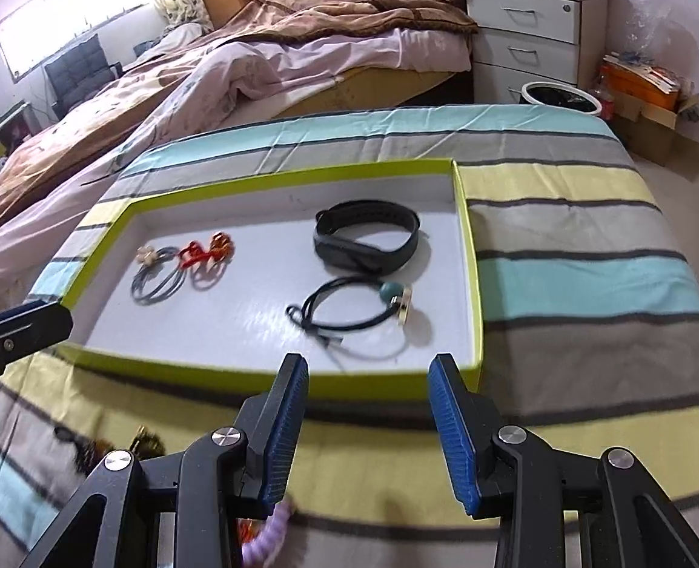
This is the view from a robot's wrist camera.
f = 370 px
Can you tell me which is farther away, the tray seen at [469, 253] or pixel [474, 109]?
pixel [474, 109]
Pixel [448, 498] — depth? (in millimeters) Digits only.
134
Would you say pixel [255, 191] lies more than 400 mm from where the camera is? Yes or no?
No
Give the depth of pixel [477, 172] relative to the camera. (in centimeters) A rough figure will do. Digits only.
27
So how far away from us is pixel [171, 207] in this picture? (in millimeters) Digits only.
290
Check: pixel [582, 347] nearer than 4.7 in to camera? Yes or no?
No
